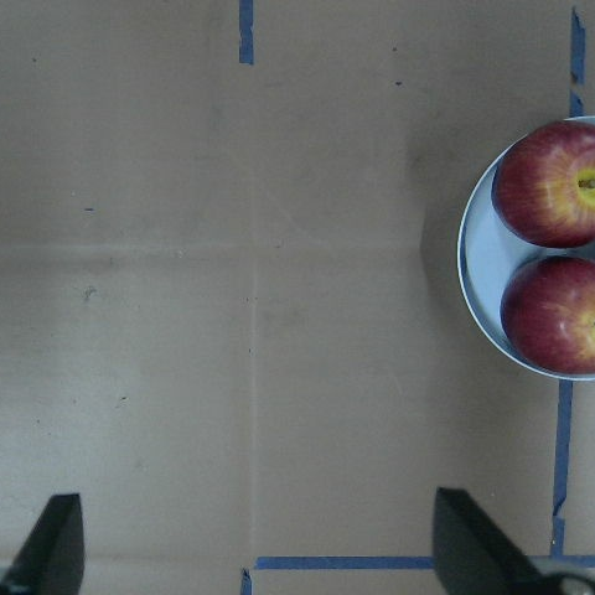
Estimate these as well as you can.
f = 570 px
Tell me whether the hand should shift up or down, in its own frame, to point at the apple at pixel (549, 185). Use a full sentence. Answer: To aim directly at the apple at pixel (549, 185), the end effector must shift, in its own frame, up.
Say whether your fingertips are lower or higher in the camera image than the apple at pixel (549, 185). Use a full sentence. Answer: In the camera image, the fingertips appear lower than the apple at pixel (549, 185).
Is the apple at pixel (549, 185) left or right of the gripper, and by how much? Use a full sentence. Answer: The horizontal offset in the image from the tool tip to the apple at pixel (549, 185) is 19 centimetres right.
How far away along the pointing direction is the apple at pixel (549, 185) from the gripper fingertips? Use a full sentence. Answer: The axial distance from the jaws to the apple at pixel (549, 185) is 19 centimetres.
